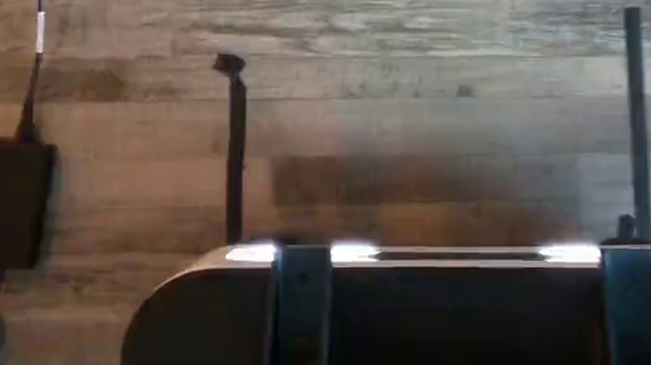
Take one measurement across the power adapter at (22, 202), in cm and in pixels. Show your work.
Actual size: about 13.9 cm
Edge pixels: (22, 142), (22, 268)
Size in pixels = 268 - 142 = 126 px
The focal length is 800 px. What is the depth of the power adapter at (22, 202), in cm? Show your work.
Depth = focal length * actual size / size in pixels = 800 * 13.9 / 126 = 88.3 cm
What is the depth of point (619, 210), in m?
0.927
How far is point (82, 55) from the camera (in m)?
0.929
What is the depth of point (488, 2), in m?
0.935
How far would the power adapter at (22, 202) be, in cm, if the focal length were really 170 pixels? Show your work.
Depth = focal length * actual size / size in pixels = 170 * 13.9 / 126 = 18.8 cm
